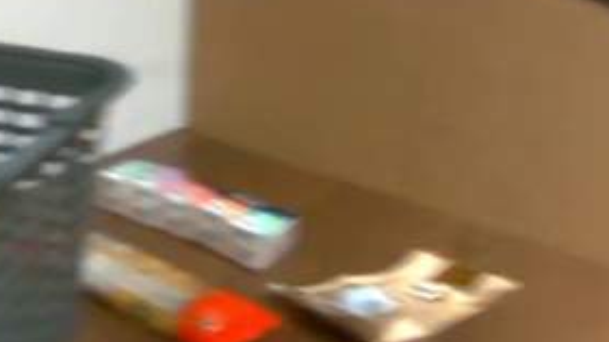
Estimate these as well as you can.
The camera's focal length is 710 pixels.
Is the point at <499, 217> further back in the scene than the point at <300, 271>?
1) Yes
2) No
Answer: 1
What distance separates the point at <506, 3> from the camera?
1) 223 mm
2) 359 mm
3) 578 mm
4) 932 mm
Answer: 4
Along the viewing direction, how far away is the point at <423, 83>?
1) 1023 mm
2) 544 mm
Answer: 1
